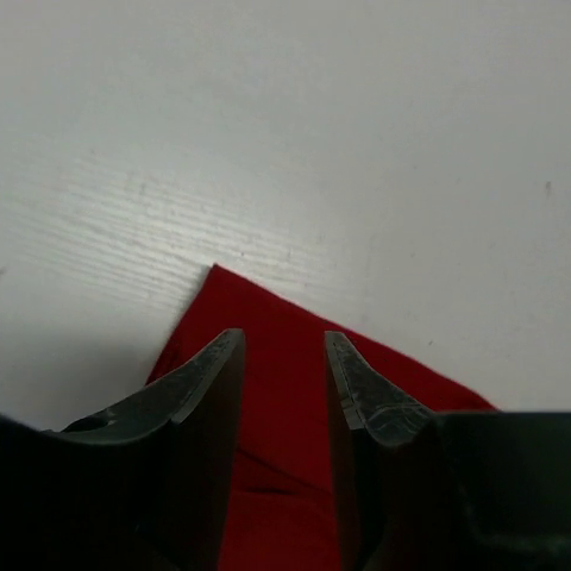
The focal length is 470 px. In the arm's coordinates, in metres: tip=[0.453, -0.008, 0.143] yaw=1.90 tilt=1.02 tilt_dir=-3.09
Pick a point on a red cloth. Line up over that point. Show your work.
Red cloth: at (280, 524)
Where the gripper would land: (201, 334)
Error right in the image ≈ 0.048 m
Error up in the image ≈ -0.111 m
Image right, in the arm's axes = (cos(yaw), sin(yaw)) = (cos(1.90), sin(1.90)) = (-0.323, 0.946)
Image up, in the arm's axes = (-sin(yaw), cos(yaw)) = (-0.946, -0.323)
Move = error right × image right + error up × image up = 0.048 × (-0.323, 0.946) + (-0.111) × (-0.946, -0.323) = (0.090, 0.081) m
New position = tip + move = (0.453, -0.008) + (0.090, 0.081) = (0.543, 0.073) m
Distance to move = √(0.090² + 0.081²) = 0.121 m
Lined up already (within 0.02 m)? 0.121 ≥ 0.02, so no
